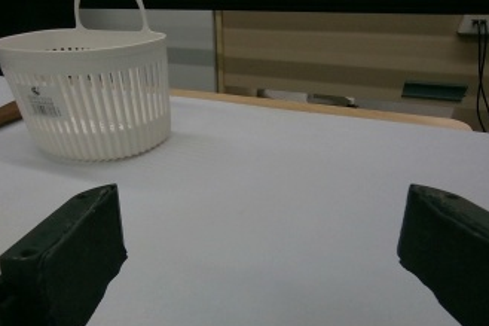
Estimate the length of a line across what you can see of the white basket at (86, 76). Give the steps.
Physical size ~ 14.0 cm
Opposite edges: (22, 114), (165, 51)
Size in the image = sqrt((165 - 22)**2 + (114 - 51)**2) = 156 px
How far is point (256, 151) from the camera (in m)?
0.319
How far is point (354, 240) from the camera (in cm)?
20.8
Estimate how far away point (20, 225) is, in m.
0.226
